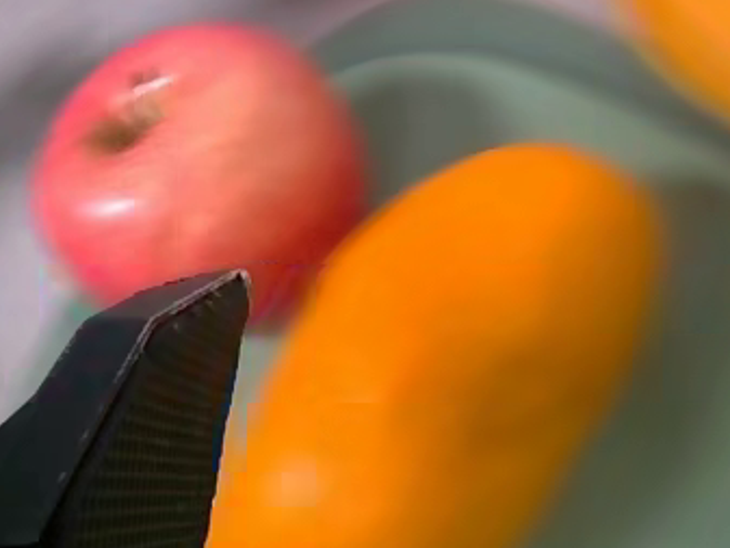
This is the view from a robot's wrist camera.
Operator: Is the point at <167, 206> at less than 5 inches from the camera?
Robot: no
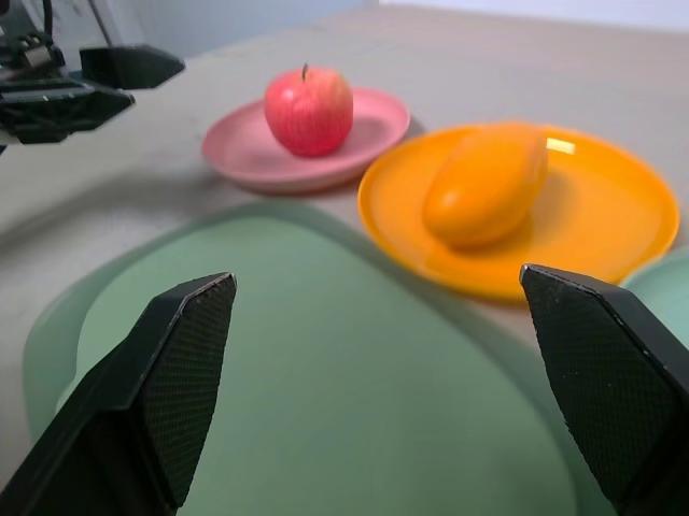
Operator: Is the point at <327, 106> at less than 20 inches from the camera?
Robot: yes
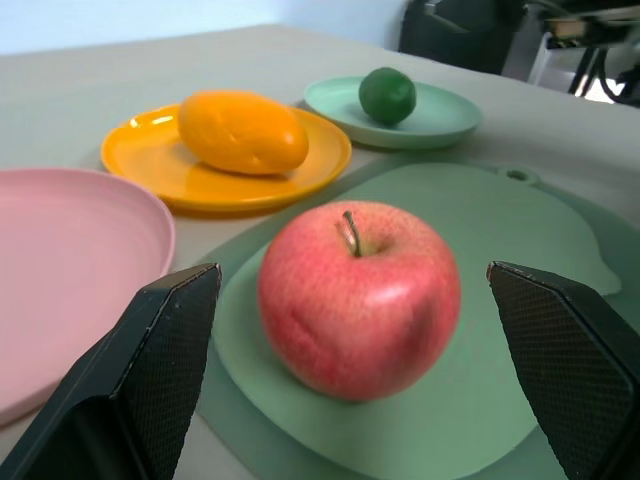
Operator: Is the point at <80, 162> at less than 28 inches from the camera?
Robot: yes
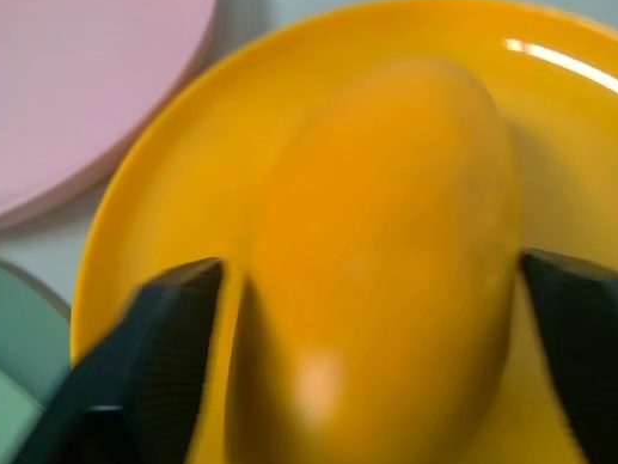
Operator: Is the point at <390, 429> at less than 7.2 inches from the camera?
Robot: yes
